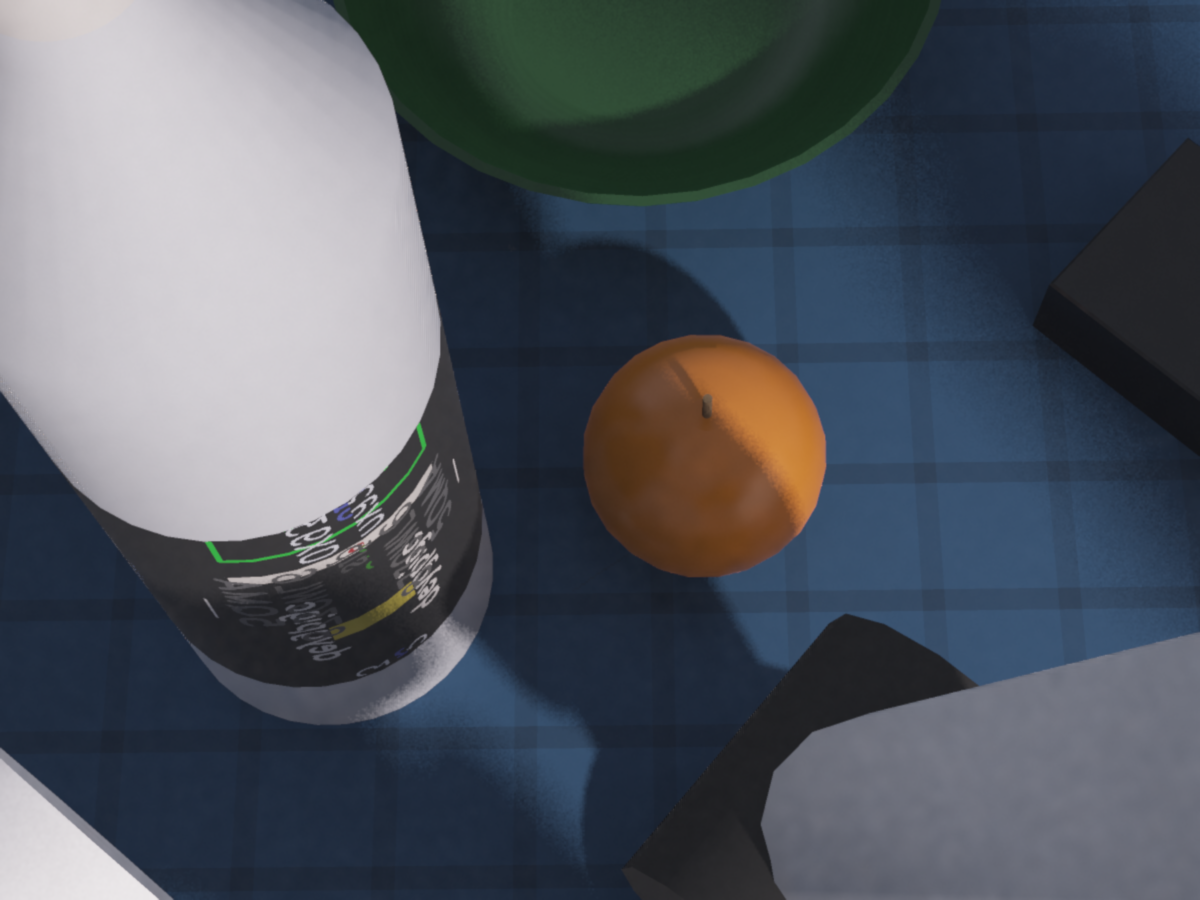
I'm checking: the surface at [412, 33] further than 100 cm from the camera? no
How far from the camera would you say the surface at [368, 27] is (centimeters)? Leave out the unit. 60.5
How far does the surface at [741, 480] lie from the point of view of this shot (centimeters)? Leave out the unit. 53.1
Which is closest to the camera between the surface at [280, 118] and the surface at [721, 91]? surface at [280, 118]
Give me the depth of the surface at [804, 435]. Report lengths in centimeters. Leave out the unit. 54.2
